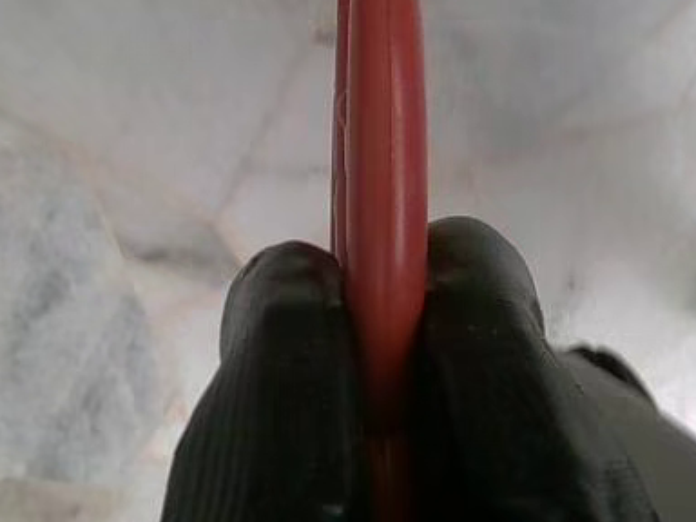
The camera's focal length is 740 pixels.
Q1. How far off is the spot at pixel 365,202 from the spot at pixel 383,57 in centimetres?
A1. 1.5 centimeters

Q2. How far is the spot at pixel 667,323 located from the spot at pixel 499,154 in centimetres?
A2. 20.6 centimeters

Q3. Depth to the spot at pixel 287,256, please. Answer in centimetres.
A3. 8.0 centimeters

